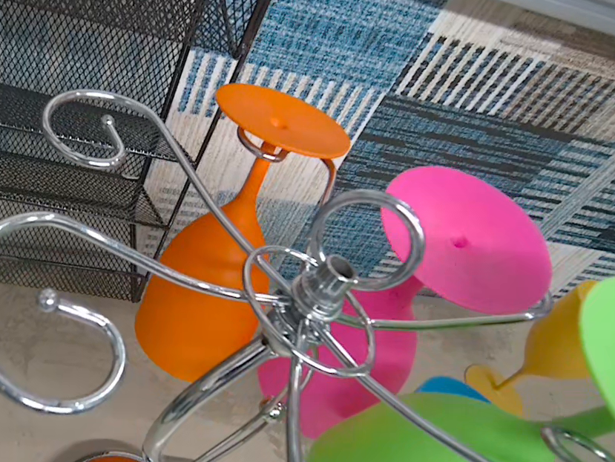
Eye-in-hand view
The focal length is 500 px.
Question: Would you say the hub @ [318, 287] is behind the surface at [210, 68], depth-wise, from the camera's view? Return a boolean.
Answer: false

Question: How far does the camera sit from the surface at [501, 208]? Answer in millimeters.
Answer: 295 millimeters

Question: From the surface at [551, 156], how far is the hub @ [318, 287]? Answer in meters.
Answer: 0.609 meters

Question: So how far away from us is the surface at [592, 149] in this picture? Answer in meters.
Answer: 0.741 meters

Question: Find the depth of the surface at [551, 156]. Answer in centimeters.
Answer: 72.9 centimeters

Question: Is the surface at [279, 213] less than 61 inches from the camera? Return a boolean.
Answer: true

